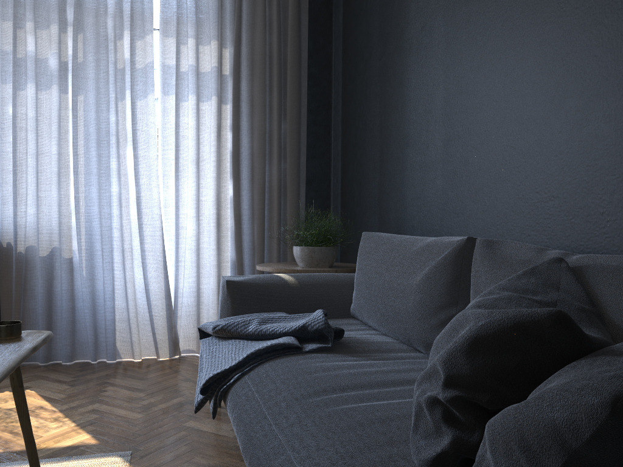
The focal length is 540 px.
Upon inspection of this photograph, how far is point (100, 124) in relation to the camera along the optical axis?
319 centimetres

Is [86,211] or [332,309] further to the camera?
[86,211]

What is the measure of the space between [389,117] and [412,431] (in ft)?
7.11

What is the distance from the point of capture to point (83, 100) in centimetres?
317

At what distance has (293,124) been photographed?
351 centimetres

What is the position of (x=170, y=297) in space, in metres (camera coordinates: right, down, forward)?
(-0.88, 0.34, 3.34)

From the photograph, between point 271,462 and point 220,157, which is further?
point 220,157

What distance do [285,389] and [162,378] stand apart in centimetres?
169

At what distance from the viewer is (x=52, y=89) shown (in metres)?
3.16

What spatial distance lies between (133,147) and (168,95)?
392 millimetres

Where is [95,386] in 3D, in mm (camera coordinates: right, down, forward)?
(-1090, 730, 2726)

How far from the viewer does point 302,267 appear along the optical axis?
2782mm

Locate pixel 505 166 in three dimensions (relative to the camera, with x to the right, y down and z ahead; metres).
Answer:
(0.68, -0.27, 1.89)

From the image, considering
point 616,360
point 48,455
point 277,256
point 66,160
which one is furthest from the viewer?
point 277,256

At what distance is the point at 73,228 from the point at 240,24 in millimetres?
1624

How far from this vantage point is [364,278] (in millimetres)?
2104

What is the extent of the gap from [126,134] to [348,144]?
1.37m

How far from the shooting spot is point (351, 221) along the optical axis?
342 centimetres

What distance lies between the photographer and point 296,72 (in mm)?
3506

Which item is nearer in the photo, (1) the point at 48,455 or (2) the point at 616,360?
(2) the point at 616,360

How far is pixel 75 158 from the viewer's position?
3.16m

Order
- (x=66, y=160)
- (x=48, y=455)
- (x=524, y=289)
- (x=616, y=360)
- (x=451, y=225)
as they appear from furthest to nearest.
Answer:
(x=66, y=160), (x=451, y=225), (x=48, y=455), (x=524, y=289), (x=616, y=360)

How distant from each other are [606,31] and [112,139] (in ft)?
8.75
